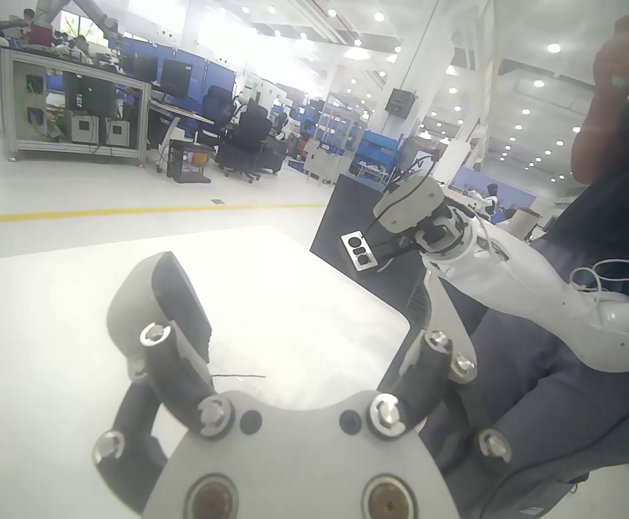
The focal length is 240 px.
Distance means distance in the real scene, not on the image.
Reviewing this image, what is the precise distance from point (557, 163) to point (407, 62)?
4603 mm

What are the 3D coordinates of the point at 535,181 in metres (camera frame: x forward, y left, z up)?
(5.798, -6.064, 2.062)

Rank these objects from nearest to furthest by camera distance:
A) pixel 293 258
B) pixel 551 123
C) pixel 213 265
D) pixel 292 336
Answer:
pixel 292 336 → pixel 213 265 → pixel 293 258 → pixel 551 123

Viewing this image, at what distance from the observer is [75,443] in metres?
0.223

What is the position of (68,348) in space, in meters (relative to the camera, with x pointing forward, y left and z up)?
(0.302, 0.328, -0.123)

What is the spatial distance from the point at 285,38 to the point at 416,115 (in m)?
4.278

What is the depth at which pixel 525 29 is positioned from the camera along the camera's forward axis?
4181mm

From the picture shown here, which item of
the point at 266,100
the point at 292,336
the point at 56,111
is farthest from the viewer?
the point at 266,100

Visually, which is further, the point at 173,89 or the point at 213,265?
the point at 173,89

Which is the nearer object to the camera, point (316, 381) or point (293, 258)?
point (316, 381)

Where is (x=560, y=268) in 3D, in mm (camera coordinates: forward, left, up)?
(428, -501, -17)

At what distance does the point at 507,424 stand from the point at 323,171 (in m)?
6.061

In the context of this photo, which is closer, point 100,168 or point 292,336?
point 292,336

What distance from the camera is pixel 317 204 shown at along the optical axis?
4092 millimetres

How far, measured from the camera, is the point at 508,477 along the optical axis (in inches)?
16.68

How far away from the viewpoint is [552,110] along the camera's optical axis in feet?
16.472

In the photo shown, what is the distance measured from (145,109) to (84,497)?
3415mm

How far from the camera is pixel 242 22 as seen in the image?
6.016 meters

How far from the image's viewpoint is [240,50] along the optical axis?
6.264m

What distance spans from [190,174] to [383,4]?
21.133ft

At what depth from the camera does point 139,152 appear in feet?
8.935

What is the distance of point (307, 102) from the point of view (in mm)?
6682

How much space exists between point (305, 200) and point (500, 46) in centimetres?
647.6
